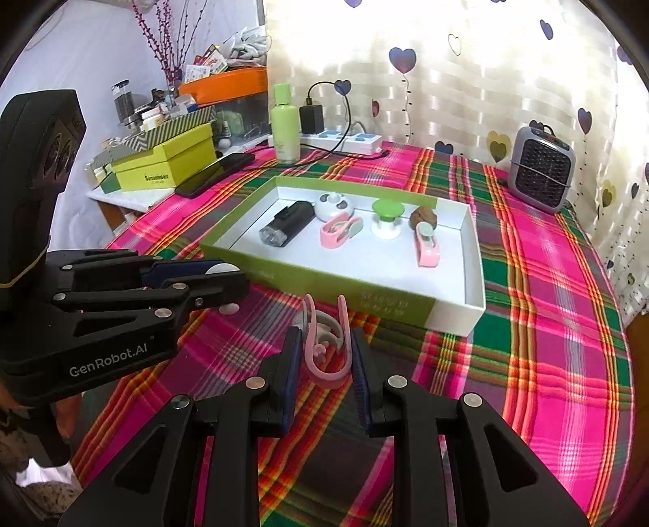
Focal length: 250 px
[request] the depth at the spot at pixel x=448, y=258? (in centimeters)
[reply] 22.4
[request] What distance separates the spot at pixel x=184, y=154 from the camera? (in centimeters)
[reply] 41.2
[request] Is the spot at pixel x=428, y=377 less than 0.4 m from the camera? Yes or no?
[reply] Yes
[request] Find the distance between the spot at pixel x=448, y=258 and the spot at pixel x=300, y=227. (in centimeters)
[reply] 15.6
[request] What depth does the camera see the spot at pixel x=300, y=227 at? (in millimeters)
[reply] 262
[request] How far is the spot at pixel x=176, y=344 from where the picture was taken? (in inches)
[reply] 3.2
